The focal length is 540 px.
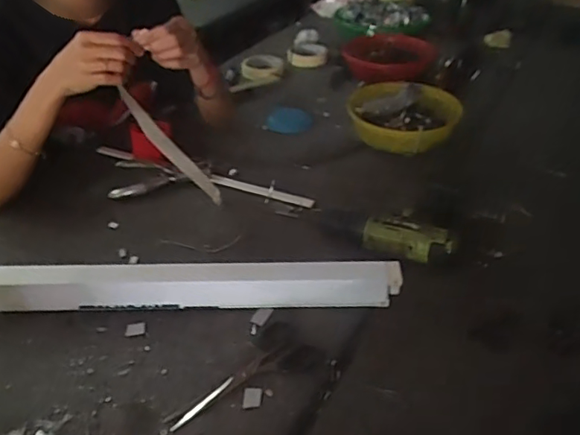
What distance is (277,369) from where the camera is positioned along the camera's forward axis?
0.561 metres

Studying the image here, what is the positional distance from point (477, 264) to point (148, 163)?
1.741 ft

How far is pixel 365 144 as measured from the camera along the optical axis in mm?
912

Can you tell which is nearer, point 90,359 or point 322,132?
point 90,359

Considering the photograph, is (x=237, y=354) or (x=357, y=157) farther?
(x=357, y=157)

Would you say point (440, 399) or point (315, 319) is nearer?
point (440, 399)

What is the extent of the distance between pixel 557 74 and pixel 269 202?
0.757 m

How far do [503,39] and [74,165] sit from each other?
96.3cm

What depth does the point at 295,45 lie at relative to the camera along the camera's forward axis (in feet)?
4.123

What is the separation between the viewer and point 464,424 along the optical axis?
52.6cm

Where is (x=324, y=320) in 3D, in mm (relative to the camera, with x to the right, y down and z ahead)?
(40, 119, 619)

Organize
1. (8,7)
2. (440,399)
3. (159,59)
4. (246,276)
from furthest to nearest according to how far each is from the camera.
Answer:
(8,7)
(159,59)
(246,276)
(440,399)

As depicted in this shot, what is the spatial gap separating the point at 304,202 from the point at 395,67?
0.441m

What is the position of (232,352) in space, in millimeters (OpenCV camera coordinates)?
(-63, 148, 587)

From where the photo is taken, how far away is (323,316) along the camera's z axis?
62.4 centimetres

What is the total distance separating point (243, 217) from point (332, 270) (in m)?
0.218

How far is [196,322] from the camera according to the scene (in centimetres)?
62.7

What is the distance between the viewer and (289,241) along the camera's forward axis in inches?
28.70

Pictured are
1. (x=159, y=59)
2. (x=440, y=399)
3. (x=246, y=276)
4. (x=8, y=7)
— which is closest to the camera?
(x=440, y=399)

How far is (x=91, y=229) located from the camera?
0.770 metres

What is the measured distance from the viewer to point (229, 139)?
3.008 ft

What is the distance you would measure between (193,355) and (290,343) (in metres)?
0.107

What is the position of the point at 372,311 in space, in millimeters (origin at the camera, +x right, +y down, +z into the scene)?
(97, 110, 627)
